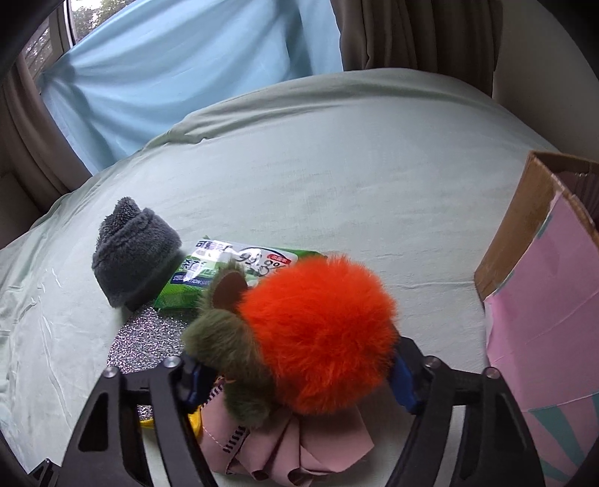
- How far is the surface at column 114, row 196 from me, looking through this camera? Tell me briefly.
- 0.344 m or so.
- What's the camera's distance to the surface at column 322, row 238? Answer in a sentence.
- The camera is 0.176 m from the surface at column 322, row 238.
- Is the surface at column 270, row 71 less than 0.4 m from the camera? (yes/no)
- No
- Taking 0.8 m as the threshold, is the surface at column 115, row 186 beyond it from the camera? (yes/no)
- No
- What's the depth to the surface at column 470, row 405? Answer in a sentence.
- The surface at column 470, row 405 sits about 0.054 m away.
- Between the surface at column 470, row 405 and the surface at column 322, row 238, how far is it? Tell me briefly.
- approx 0.148 m
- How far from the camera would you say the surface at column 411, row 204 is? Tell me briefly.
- About 0.179 m from the camera.
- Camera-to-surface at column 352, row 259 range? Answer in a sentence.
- It's about 0.159 m away.
